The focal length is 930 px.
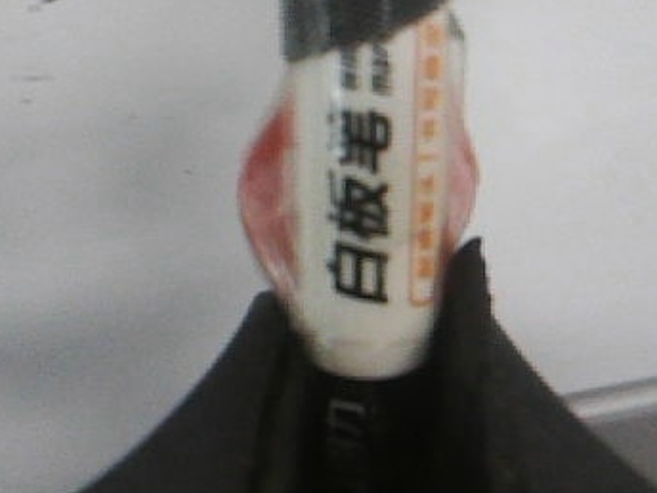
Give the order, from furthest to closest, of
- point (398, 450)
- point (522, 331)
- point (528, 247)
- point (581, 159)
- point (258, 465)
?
1. point (522, 331)
2. point (528, 247)
3. point (581, 159)
4. point (398, 450)
5. point (258, 465)

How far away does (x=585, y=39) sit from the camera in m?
0.194

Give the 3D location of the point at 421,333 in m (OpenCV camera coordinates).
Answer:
(0.010, 0.009, 0.104)

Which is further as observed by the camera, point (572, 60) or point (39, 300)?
point (39, 300)

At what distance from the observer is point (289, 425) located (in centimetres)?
9.5

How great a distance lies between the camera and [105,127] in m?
0.205

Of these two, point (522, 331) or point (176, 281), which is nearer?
point (176, 281)

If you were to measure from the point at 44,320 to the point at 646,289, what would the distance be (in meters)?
0.163

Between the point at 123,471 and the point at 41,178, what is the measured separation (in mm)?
149

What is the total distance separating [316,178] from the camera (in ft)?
0.313

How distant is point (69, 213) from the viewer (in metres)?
0.224

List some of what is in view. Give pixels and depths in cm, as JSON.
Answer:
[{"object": "whiteboard marker", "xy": [369, 214], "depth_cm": 9.5}]

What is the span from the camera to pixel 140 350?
0.269 m

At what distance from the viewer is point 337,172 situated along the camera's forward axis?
9.4cm

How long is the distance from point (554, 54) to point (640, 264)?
0.080 metres

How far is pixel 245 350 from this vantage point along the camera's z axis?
0.102m

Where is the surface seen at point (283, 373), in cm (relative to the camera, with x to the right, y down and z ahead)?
(-0.5, 1.3, 10.1)

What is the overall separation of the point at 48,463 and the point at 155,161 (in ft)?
0.450
